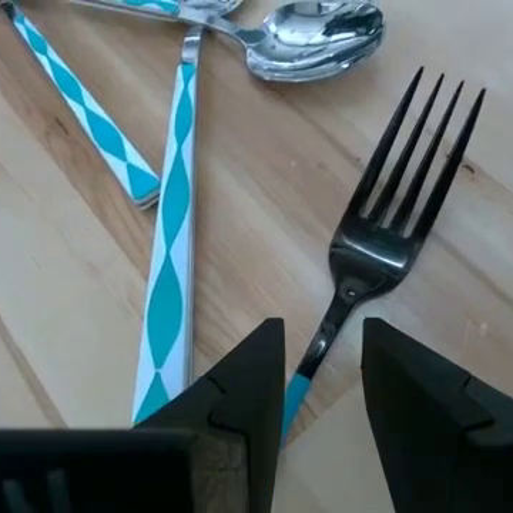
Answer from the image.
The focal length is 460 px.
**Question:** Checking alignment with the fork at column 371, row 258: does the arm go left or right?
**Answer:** right

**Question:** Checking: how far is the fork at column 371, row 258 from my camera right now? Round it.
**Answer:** 14 cm

